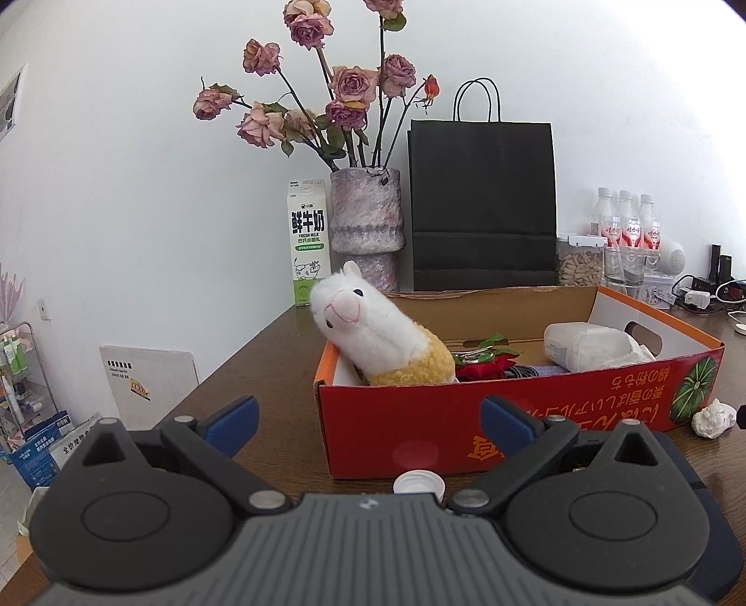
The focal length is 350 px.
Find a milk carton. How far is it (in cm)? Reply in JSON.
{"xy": [307, 196], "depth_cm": 60.1}
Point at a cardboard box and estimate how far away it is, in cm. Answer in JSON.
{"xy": [379, 432], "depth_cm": 19.0}
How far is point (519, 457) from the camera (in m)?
0.074
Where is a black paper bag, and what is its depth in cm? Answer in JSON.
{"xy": [483, 179], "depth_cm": 53.9}
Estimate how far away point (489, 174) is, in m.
0.535
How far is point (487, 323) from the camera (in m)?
0.409
